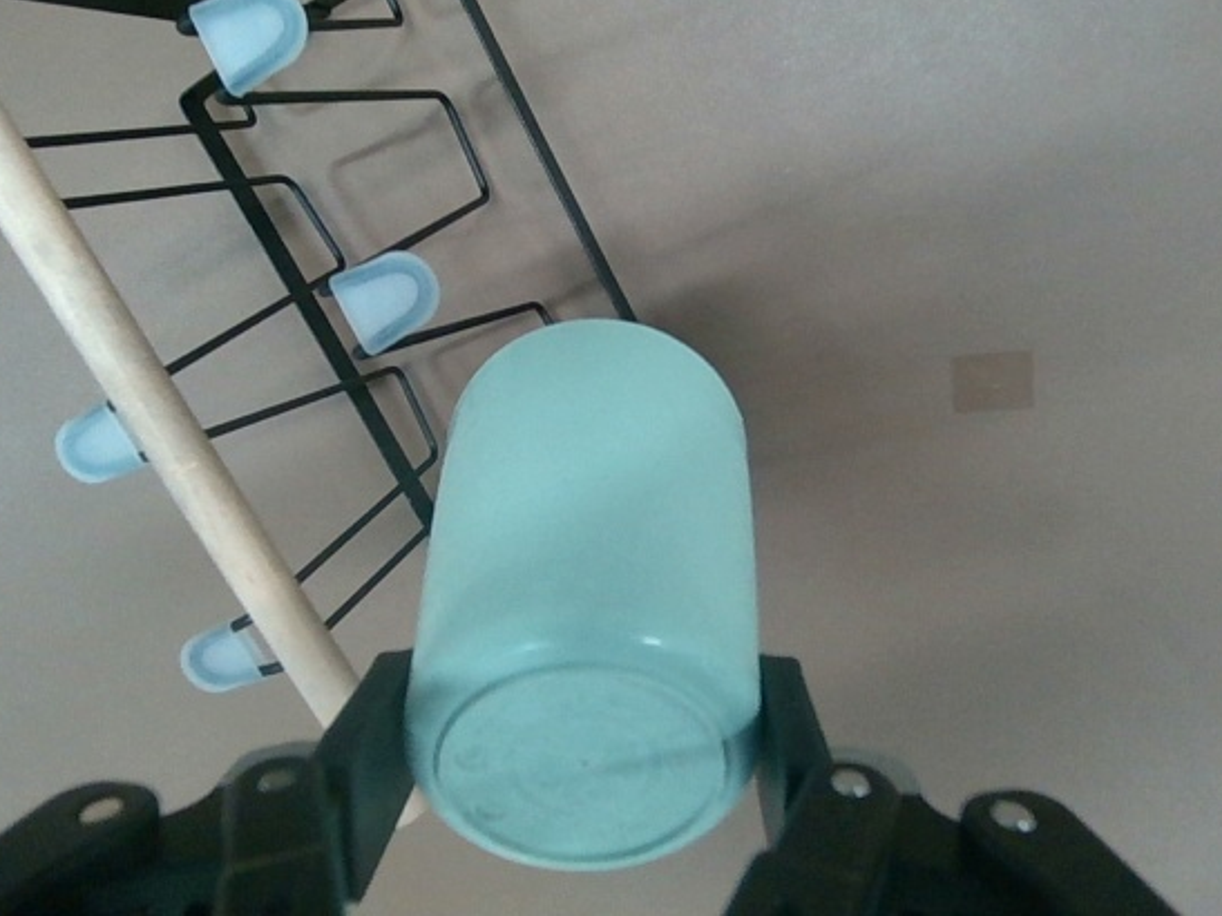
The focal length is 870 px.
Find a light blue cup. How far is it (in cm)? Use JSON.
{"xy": [584, 693], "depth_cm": 12.7}
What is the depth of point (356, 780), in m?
0.12
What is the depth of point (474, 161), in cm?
34.5
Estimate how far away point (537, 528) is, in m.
0.14
